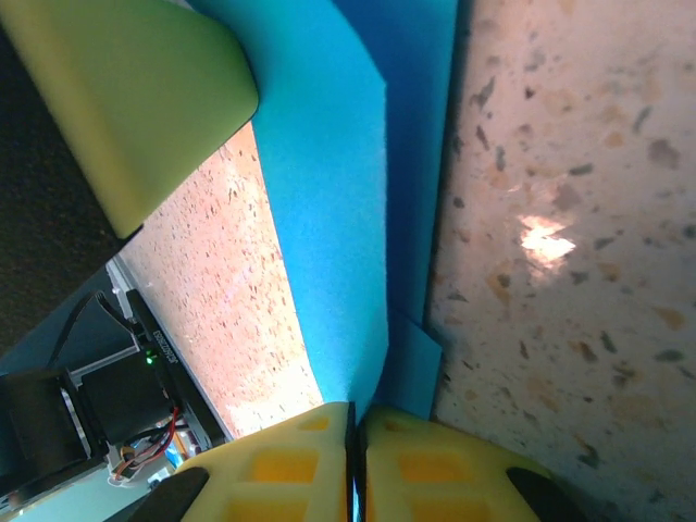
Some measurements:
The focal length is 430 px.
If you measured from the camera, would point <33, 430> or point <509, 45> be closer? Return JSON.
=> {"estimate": "point <509, 45>"}
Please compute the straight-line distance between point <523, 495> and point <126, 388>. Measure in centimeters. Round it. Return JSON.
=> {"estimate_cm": 35}
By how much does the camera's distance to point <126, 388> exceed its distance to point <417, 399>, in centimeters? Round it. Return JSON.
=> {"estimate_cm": 26}
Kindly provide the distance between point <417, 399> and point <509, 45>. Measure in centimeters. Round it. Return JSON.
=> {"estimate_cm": 6}
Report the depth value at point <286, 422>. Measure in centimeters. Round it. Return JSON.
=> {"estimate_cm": 8}
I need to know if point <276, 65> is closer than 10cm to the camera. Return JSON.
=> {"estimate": true}
